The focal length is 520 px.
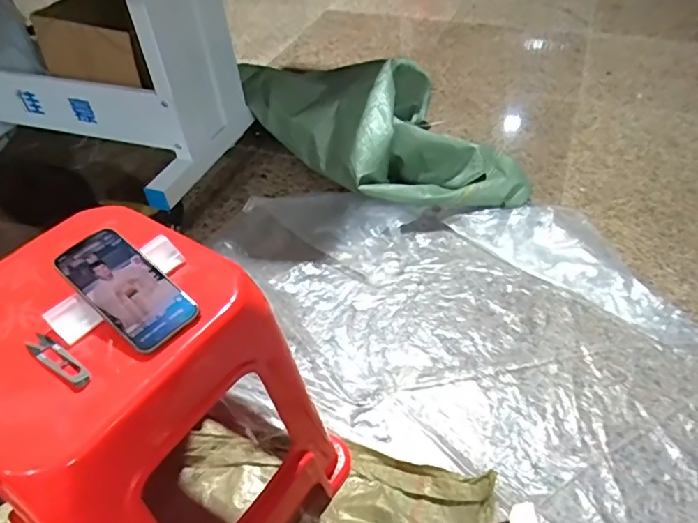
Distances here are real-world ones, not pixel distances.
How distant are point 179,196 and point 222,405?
2.004 feet

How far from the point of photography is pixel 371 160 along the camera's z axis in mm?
1362

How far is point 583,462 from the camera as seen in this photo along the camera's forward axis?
93.7 cm

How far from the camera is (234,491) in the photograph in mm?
893

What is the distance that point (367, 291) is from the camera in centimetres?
126.4

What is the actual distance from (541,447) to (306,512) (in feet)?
1.448

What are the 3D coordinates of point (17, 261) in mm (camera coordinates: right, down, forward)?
(-410, 0, 643)

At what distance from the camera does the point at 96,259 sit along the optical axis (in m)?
0.573

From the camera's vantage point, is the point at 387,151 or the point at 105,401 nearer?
the point at 105,401

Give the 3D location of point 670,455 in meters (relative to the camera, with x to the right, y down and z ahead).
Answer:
(0.584, 0.353, 0.947)

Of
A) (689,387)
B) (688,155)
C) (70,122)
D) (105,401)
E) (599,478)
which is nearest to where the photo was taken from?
(105,401)

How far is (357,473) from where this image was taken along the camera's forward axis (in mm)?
938

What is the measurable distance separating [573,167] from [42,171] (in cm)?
149.6

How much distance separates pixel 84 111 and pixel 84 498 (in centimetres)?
123.3

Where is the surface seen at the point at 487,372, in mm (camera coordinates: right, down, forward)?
(285, 229, 1072)

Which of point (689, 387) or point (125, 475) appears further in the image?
point (689, 387)

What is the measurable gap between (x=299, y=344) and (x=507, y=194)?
0.674m

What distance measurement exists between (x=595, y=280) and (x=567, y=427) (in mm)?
407

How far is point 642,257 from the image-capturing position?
1.302 metres

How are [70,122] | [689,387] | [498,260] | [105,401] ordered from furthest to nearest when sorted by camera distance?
[70,122]
[498,260]
[689,387]
[105,401]

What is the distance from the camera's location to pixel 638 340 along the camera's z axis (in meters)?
1.119

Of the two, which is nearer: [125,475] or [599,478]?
[125,475]

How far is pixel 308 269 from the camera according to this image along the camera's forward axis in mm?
1311
